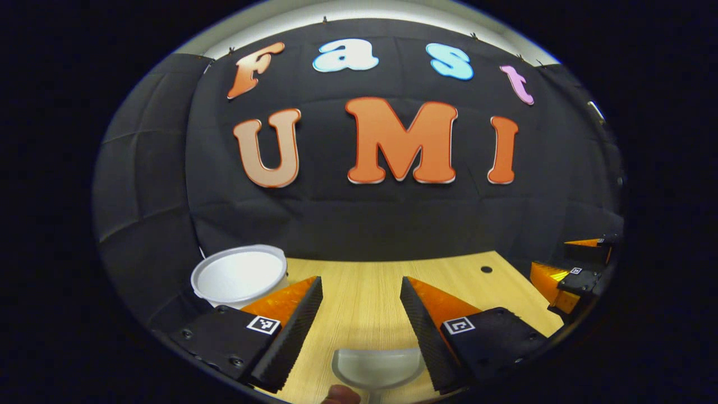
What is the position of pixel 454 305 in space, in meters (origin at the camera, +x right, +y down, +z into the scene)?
(0.058, 0.069, 0.081)

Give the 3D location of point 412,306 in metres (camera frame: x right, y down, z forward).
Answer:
(0.037, 0.079, 0.100)

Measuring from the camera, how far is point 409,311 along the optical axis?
104mm

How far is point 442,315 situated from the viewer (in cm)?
7.3

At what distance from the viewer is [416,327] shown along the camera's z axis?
8.5 cm

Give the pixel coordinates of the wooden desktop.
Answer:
(359, 292)

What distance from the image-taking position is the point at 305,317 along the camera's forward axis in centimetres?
8.8

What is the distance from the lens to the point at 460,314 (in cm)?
7.0

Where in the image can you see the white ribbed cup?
(240, 274)

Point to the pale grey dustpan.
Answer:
(377, 367)

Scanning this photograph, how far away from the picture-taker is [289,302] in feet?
0.296

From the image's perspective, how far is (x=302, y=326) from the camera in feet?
0.258

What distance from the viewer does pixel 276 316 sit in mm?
73
